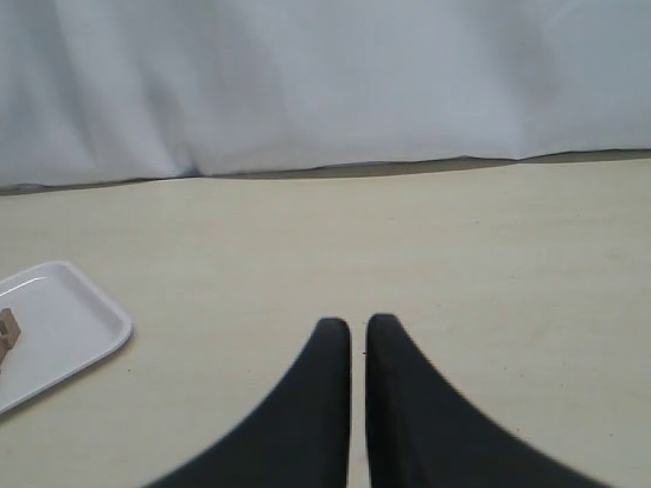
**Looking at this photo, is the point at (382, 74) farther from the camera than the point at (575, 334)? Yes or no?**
yes

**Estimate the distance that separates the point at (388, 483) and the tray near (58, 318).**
around 509 mm

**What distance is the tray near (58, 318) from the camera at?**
around 527 mm

